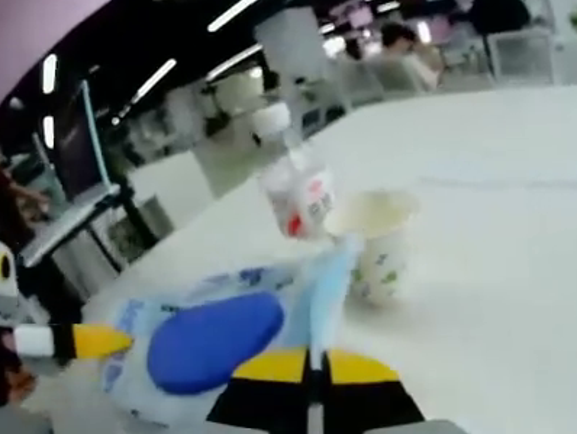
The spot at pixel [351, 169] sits 22.1 inches from the camera.
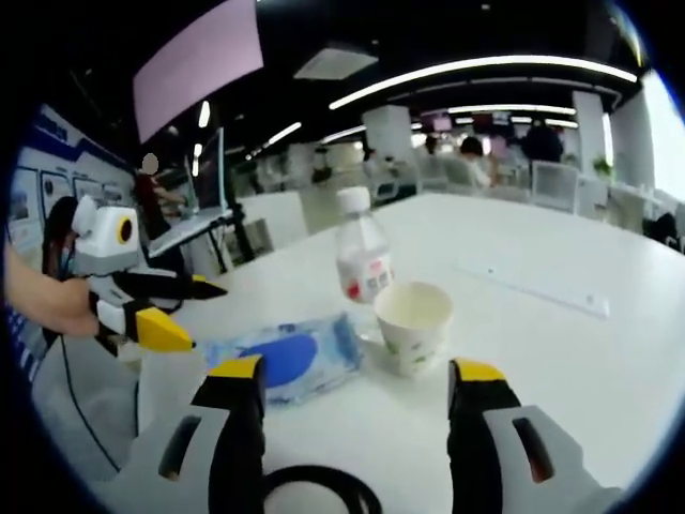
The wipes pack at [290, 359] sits 9.5 inches from the camera.
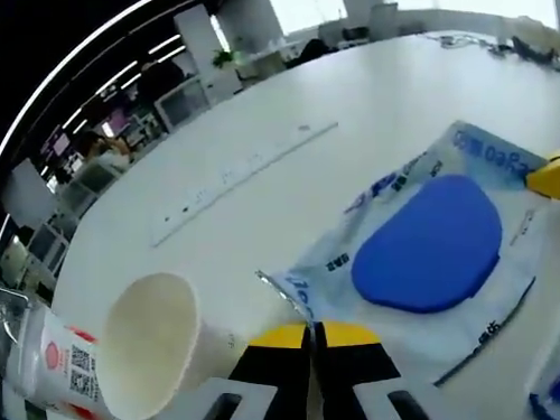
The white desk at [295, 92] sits 19.7 inches from the camera.
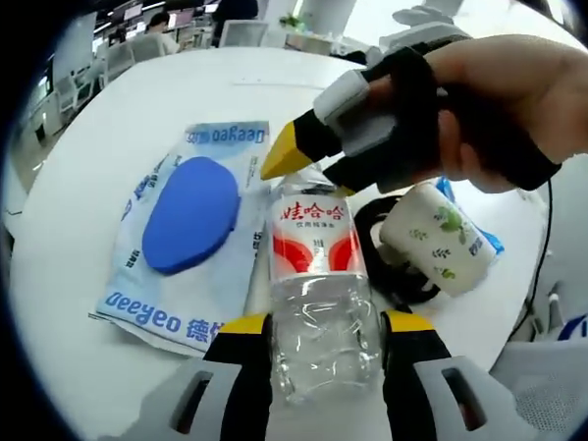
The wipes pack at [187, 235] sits 5.4 inches from the camera.
